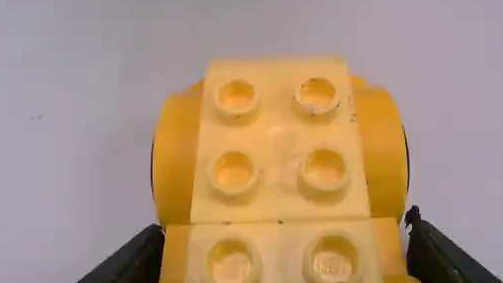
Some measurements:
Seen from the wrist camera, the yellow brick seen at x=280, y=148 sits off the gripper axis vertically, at 3.5 centimeters up.
